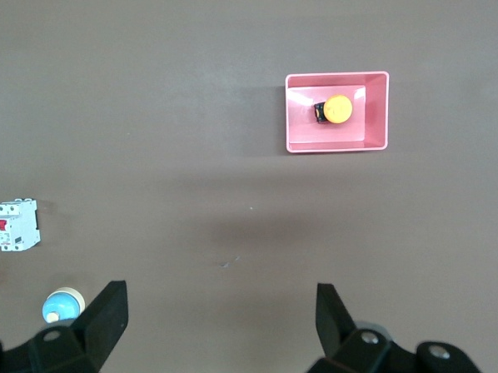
Q: Do you know how far the fingertips are from the yellow cap at x=337, y=106, in centimeters? Number only.
A: 34.4
Q: Tell me whether the pink box at x=365, y=131 sits left of the fingers. Answer yes or no.
A: No.
Q: How far is the pink box at x=365, y=131 beyond where the jaws currently end, along the gripper axis, in centimeters? Number only.
A: 36.9
